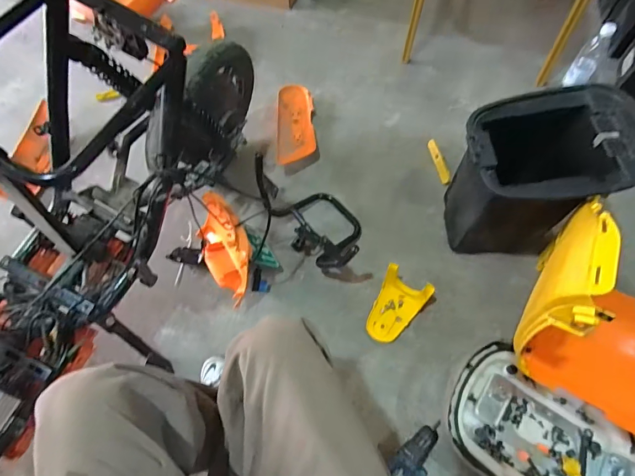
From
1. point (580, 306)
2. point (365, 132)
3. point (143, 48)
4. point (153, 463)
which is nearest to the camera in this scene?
point (153, 463)

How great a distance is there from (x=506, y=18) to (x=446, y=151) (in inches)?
26.77

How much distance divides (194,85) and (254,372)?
0.599 meters

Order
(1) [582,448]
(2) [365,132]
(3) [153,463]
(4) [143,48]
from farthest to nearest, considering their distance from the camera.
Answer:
1. (2) [365,132]
2. (1) [582,448]
3. (4) [143,48]
4. (3) [153,463]

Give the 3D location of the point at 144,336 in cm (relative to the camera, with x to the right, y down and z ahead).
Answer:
(-39.8, 22.7, 89.0)

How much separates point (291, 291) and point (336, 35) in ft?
3.175

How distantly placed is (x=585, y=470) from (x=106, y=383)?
819 mm

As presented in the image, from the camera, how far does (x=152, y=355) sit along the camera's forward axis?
0.846m

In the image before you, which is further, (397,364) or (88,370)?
(397,364)

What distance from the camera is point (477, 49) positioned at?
53.08 inches

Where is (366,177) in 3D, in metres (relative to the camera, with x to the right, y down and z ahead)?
(0.142, -0.174, 1.112)

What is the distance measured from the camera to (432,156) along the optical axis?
1.110 meters

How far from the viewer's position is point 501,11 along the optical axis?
1.415m

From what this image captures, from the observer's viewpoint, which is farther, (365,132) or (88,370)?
(365,132)

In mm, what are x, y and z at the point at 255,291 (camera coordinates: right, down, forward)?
(-148, 128, 920)

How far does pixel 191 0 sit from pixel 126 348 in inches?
49.02

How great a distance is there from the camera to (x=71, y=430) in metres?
0.392

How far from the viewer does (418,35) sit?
140.8cm

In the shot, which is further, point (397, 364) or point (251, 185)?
point (251, 185)

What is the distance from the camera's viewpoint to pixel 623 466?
2.303ft

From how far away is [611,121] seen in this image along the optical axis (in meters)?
0.739

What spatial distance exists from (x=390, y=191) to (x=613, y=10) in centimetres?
107.0

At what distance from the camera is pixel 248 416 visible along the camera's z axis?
46.4cm
